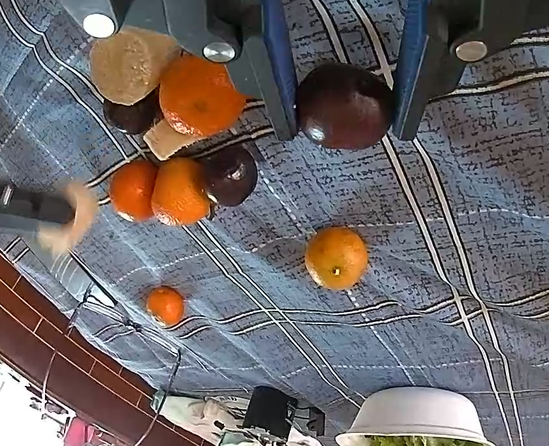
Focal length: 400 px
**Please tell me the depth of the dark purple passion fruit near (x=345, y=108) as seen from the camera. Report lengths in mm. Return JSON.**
{"answer_mm": 105}

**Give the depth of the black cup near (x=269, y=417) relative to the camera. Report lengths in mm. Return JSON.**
{"answer_mm": 427}

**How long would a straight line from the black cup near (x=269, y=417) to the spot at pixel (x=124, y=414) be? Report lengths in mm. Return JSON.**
{"answer_mm": 861}

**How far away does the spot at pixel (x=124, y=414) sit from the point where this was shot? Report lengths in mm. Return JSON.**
{"answer_mm": 1064}

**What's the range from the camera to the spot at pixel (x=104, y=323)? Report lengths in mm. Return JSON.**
{"answer_mm": 457}

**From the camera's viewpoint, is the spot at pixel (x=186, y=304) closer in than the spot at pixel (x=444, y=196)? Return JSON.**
{"answer": false}

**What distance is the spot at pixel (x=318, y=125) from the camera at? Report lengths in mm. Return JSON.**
{"answer_mm": 110}

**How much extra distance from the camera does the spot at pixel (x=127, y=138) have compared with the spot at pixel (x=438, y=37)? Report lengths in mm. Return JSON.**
{"answer_mm": 154}

